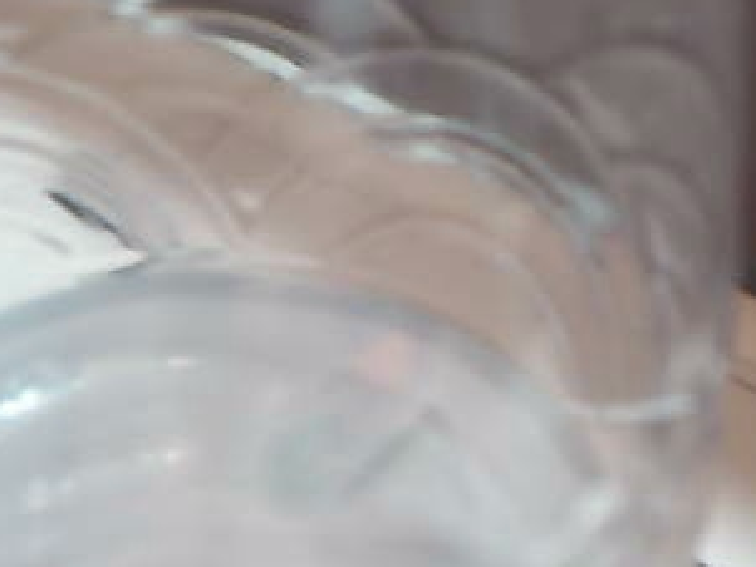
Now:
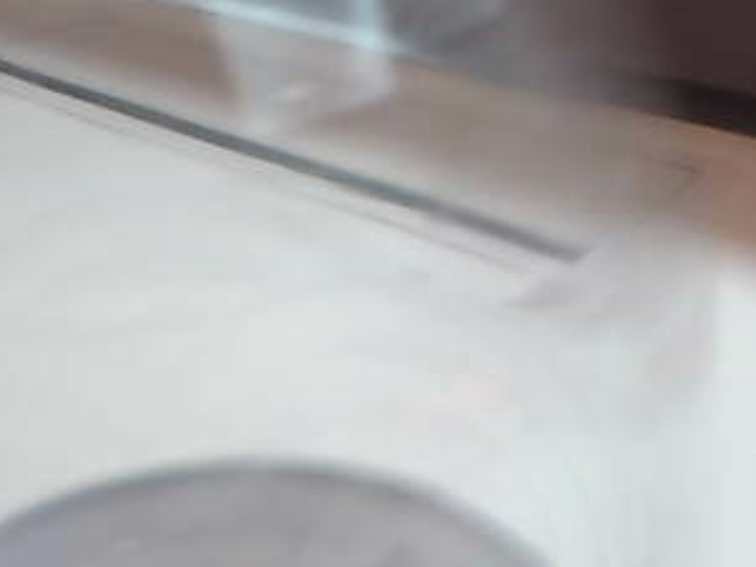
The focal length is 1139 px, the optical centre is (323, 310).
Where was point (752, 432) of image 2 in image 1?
out of view
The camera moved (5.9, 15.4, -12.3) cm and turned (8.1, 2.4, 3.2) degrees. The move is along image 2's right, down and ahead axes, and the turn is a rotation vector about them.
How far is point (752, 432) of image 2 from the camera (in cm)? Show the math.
In image 1: out of view, so can't triangulate
Estimated depth ≈ 31.5 cm
